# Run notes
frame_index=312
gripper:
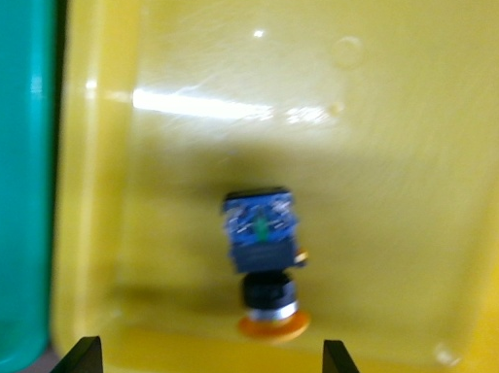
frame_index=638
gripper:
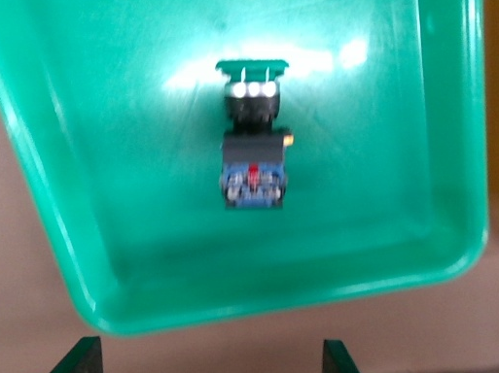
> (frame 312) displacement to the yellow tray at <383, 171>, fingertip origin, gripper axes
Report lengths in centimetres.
right by 9.1 centimeters; up by 7.7 centimeters; forward by 5.3 centimeters
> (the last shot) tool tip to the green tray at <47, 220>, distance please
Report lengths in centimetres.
roughly 12.7 centimeters
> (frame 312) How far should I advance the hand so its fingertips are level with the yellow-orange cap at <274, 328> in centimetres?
roughly 3.2 centimeters
